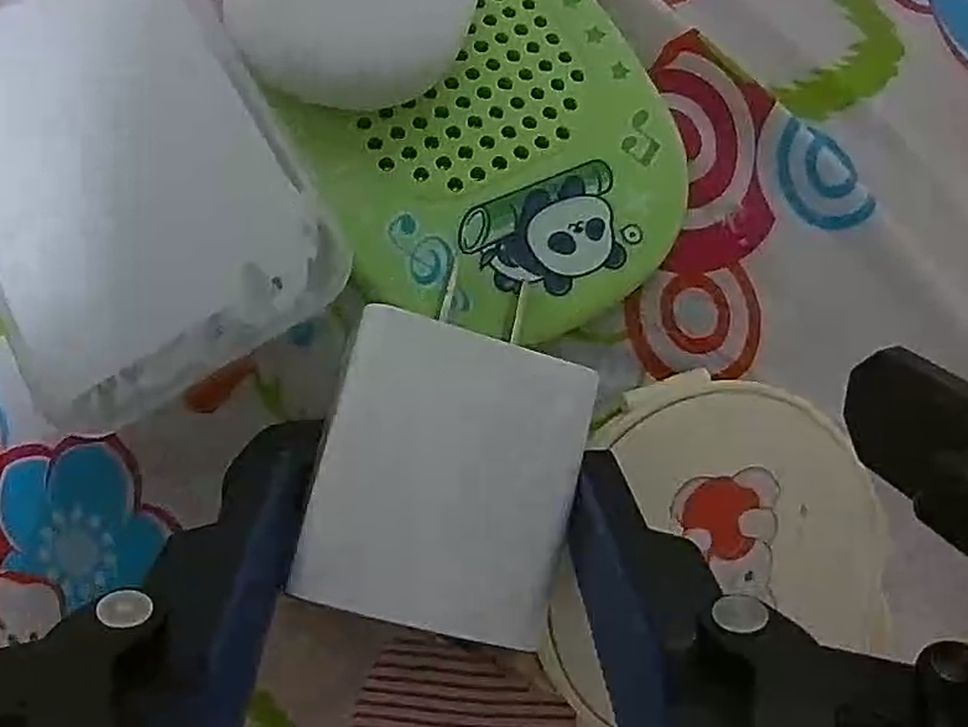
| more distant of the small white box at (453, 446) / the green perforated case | the green perforated case |
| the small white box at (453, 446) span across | 3.7 centimeters |
